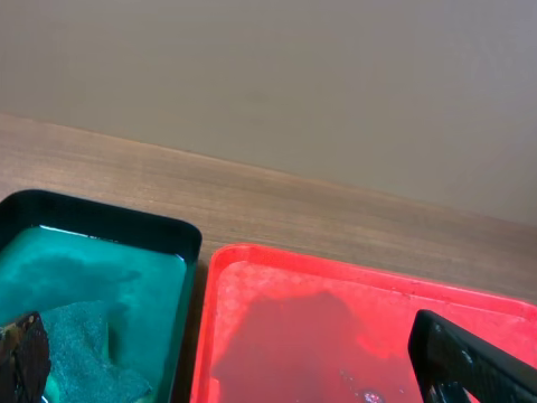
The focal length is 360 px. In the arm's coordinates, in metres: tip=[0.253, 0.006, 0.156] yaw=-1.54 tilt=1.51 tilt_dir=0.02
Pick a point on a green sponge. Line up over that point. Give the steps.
Green sponge: at (86, 381)
Going straight down, the gripper lands: below the picture
Offset right in the picture: about -0.056 m
Offset up in the picture: about 0.072 m
Picture right, in the arm's axes = (cos(yaw), sin(yaw)) = (cos(-1.54), sin(-1.54)) = (0.031, -1.000)
Picture up, in the arm's axes = (-sin(yaw), cos(yaw)) = (1.000, 0.031)
Move = offset right * picture right + offset up * picture up = -0.056 * (0.031, -1.000) + 0.072 * (1.000, 0.031) = (0.070, 0.058) m
Goal = tip + move = (0.253, 0.006) + (0.070, 0.058) = (0.323, 0.064) m
Length of the move = sqrt(0.070^2 + 0.058^2) = 0.091 m
Lined up already (within 0.02 m)? 0.091 >= 0.02, so no
